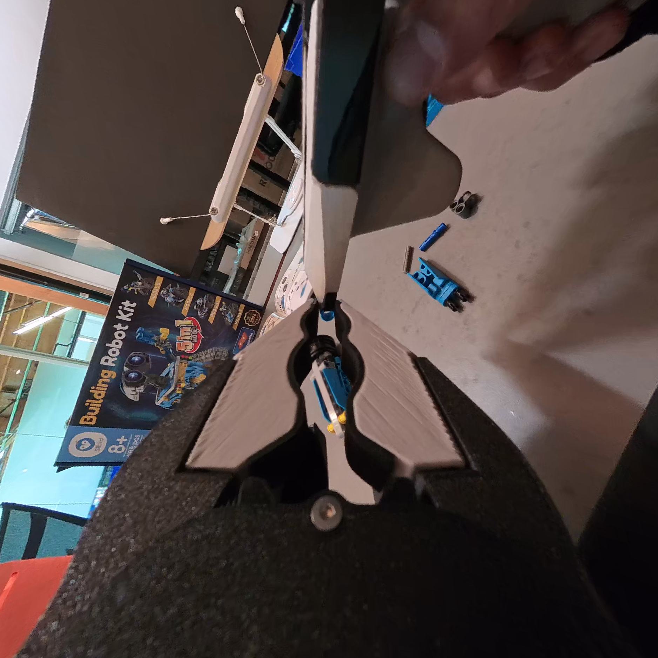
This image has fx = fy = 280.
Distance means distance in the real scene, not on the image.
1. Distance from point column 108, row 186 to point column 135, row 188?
approximately 4.1 cm
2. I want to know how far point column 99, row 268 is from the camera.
approximately 325.6 cm
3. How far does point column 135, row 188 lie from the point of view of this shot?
approximately 44.6 cm
